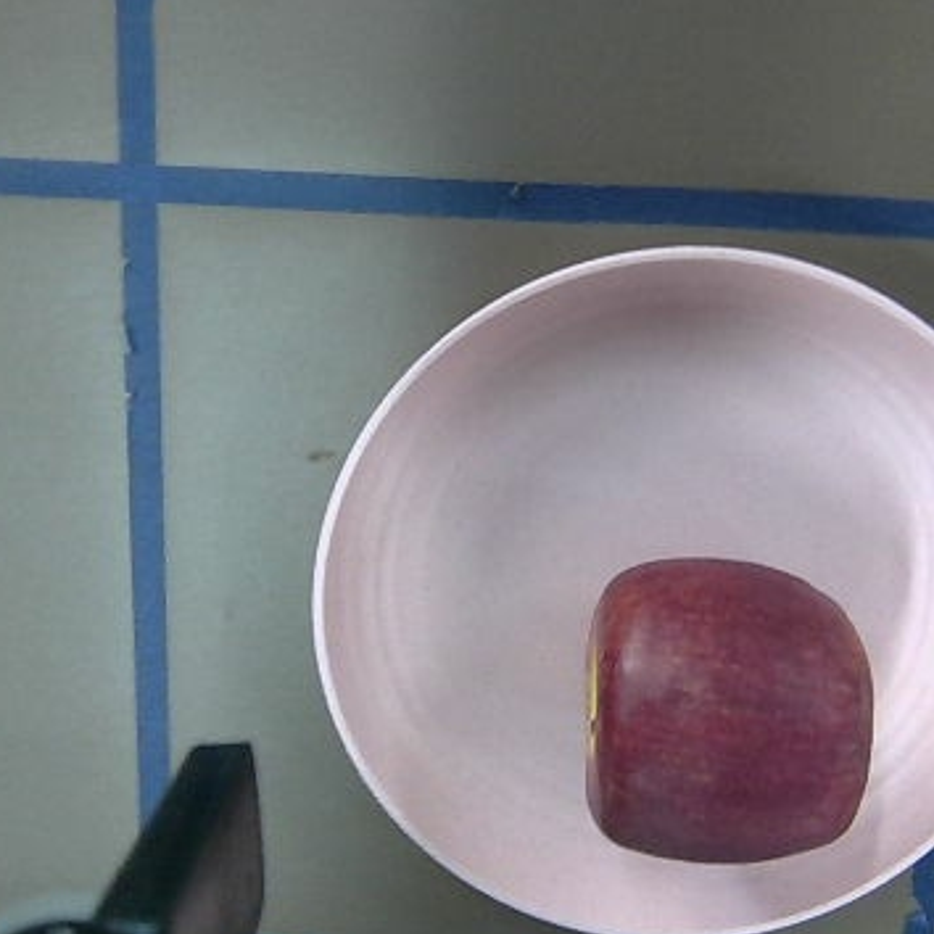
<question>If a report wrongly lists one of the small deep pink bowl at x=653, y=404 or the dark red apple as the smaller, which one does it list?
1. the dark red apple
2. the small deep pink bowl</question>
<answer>2</answer>
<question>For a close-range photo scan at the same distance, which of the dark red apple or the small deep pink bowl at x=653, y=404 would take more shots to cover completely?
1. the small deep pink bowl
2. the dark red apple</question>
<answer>1</answer>
